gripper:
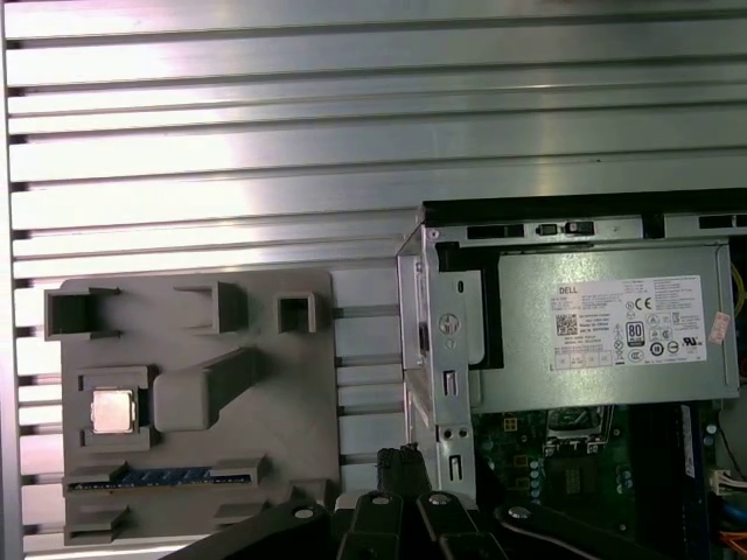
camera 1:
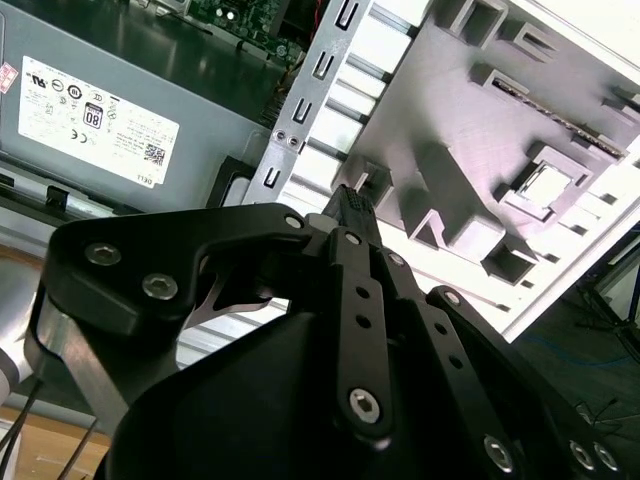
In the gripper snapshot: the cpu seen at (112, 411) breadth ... 1.3 inches
